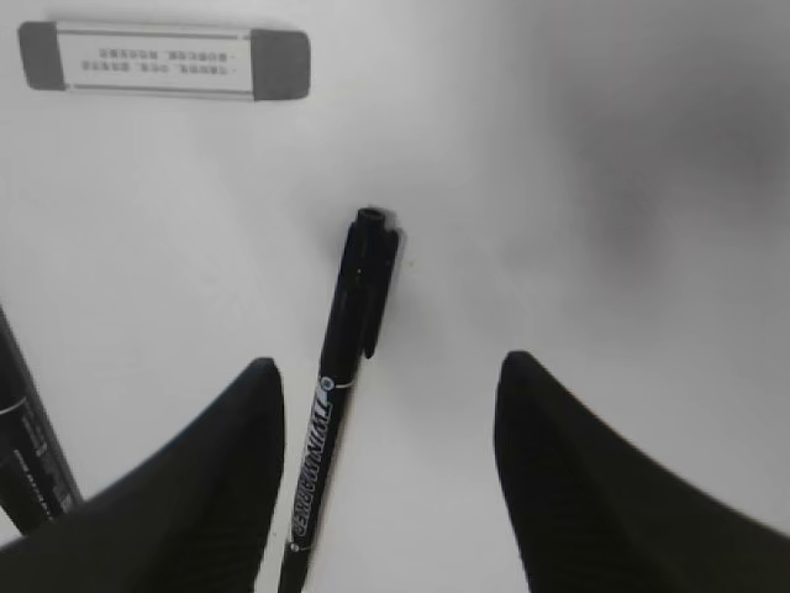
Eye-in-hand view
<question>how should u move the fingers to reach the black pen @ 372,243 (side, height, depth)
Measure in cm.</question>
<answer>0.4 centimeters left, 1.8 centimeters up and 4.1 centimeters forward.</answer>
